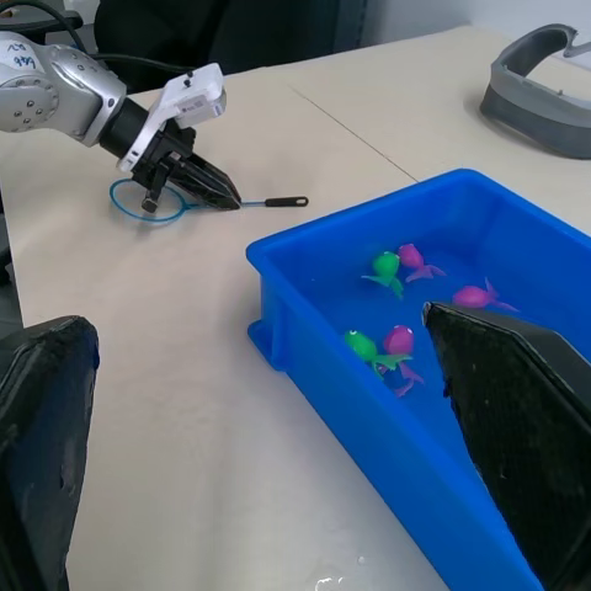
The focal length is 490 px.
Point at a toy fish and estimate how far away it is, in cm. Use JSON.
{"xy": [387, 264], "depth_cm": 34.1}
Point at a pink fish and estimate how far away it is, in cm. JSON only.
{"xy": [408, 253], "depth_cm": 35.0}
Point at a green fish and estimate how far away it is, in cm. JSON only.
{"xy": [365, 344], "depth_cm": 30.4}
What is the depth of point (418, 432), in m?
0.206
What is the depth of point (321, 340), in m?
0.254
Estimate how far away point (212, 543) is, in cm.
25.0
